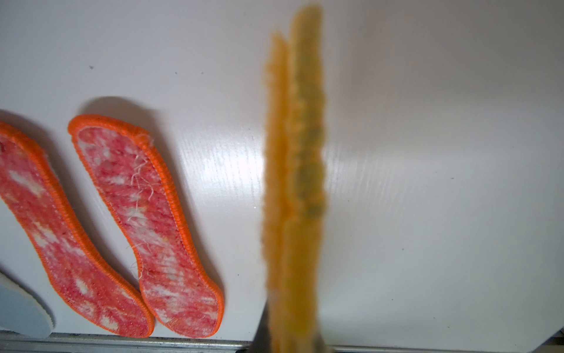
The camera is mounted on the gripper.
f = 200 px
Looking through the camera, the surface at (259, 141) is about 4.7 inches away.
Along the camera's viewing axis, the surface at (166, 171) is 5.0 inches out.
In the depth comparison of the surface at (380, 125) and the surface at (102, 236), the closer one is the surface at (380, 125).
